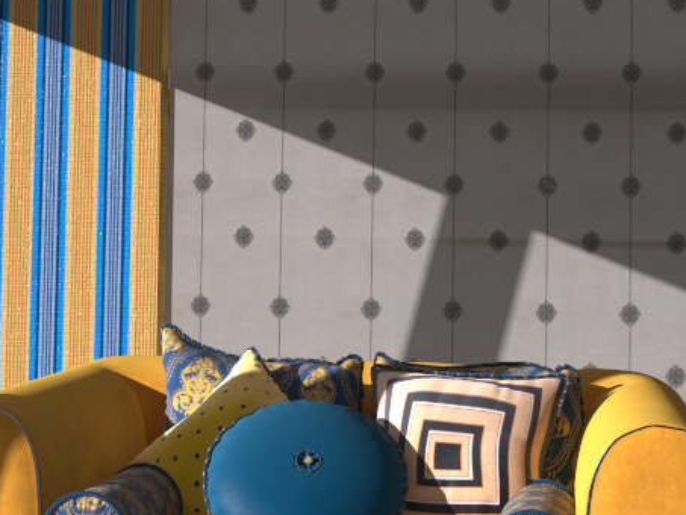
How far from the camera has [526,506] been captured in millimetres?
2975

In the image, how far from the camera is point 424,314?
510 cm

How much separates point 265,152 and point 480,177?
32.7 inches

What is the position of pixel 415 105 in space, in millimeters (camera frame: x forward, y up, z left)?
(5081, 579, -277)

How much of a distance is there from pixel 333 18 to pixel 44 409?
2.35m

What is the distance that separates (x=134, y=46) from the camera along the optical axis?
519cm

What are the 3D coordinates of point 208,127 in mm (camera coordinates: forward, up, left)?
(5188, 502, 521)

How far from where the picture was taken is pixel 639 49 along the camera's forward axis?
4970 millimetres

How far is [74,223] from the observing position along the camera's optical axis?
17.2ft

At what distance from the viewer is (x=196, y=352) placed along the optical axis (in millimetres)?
3665

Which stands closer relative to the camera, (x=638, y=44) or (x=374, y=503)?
(x=374, y=503)

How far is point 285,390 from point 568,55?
208cm

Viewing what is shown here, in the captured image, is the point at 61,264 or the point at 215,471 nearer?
the point at 215,471

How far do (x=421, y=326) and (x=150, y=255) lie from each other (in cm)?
108

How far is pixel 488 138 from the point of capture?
505cm

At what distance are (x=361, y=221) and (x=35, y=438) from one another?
222cm

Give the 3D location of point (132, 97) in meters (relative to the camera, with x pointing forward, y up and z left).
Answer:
(5.19, 0.62, 0.81)

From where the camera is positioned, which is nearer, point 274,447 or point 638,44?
point 274,447

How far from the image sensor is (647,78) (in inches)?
196

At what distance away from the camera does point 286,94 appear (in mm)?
5145

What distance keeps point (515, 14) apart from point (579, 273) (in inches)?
39.6
